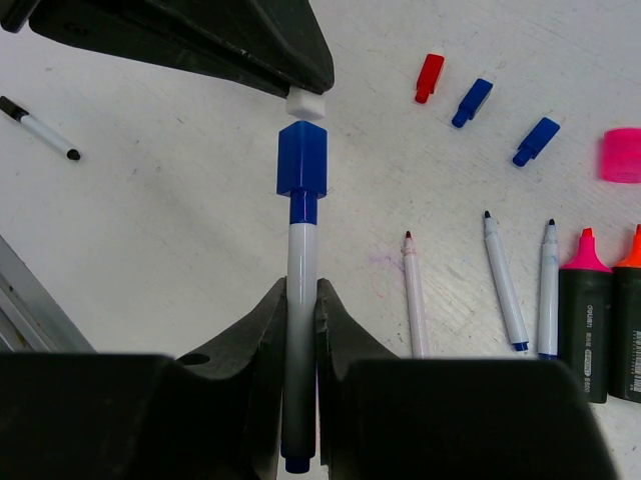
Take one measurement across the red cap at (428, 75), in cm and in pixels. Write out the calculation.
True size ≈ 3.6 cm
Edges: (420, 102), (436, 54)
Size in pixels = √((436 - 420)² + (102 - 54)²) = 51 px
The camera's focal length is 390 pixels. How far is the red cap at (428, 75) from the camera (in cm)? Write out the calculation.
Distance = focal length × true size / size in pixels = 390 × 3.6 / 51 = 27.5 cm
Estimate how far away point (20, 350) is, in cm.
31.1
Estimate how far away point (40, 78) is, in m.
0.366
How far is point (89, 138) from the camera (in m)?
0.338
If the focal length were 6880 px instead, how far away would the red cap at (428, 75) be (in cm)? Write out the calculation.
Distance = focal length × true size / size in pixels = 6880 × 3.6 / 51 = 485.6 cm
